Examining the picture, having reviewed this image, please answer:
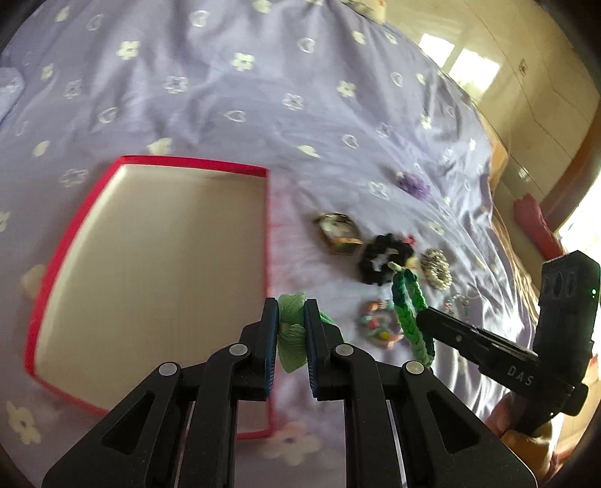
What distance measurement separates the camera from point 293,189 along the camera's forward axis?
1.035 ft

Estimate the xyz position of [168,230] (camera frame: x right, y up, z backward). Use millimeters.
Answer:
(-129, 18, -222)

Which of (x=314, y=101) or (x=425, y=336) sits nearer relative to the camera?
(x=425, y=336)

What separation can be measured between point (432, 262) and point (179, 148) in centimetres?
43.0

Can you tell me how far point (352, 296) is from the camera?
24.0 centimetres

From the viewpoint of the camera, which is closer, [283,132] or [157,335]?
[157,335]

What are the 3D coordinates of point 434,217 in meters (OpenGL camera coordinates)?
(0.305, 0.062, -0.420)

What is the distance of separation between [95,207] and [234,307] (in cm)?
20.4

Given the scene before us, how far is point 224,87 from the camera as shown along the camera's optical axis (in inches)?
14.28

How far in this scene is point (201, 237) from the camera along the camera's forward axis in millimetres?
229

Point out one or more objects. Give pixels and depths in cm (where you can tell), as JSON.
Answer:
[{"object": "band", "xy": [411, 315]}, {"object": "lilac bedspread", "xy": [225, 94], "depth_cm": 36.7}, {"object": "pale green scrunchie", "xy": [292, 338], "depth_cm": 11.3}, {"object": "red box", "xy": [268, 225]}]

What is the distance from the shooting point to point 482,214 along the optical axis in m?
0.620

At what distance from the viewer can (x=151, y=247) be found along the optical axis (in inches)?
8.06

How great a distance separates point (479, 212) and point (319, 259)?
0.759 meters

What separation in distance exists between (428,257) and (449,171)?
1.454ft

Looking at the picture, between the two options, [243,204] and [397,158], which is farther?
[397,158]

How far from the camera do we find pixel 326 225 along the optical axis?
297 millimetres

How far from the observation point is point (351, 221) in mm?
308
